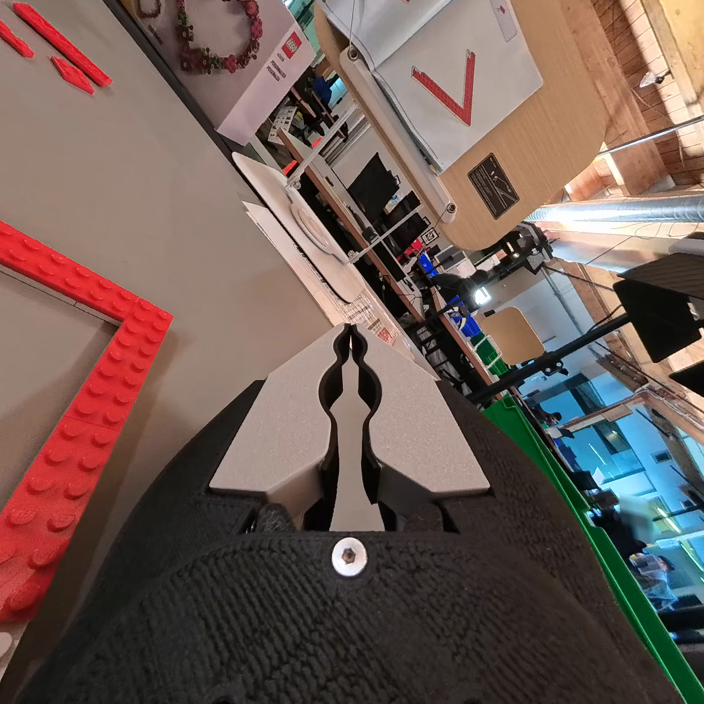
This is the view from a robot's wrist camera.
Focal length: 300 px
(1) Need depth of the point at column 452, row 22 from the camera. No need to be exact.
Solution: 12 inches
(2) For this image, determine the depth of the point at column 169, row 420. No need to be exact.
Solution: 5 inches
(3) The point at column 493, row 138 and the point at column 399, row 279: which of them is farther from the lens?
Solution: The point at column 399, row 279
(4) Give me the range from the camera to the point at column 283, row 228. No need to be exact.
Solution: 14 inches
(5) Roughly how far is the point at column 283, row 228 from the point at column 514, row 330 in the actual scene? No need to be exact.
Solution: 66 inches
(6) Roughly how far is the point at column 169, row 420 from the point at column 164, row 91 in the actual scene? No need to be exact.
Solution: 14 inches
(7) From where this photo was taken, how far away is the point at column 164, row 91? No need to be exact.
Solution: 12 inches
